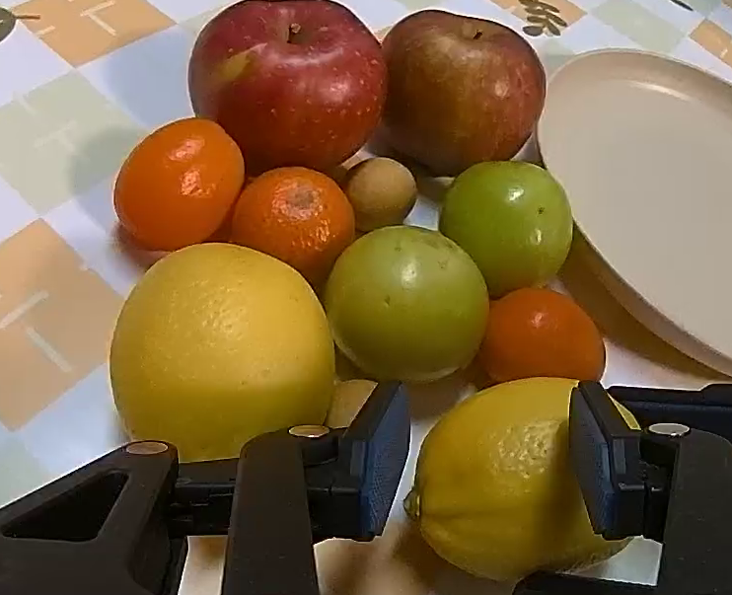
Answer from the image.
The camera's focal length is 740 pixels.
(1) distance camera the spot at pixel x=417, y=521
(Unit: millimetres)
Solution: About 198 millimetres.
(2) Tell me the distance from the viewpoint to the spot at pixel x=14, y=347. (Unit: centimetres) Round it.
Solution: Maybe 20 centimetres.
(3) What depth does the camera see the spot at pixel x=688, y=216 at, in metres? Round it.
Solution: The spot at pixel x=688, y=216 sits about 0.31 metres away.
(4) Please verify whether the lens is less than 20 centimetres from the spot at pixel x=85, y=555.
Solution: yes
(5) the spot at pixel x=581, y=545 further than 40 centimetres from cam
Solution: no
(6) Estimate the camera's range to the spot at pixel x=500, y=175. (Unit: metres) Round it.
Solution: 0.24 metres from the camera.
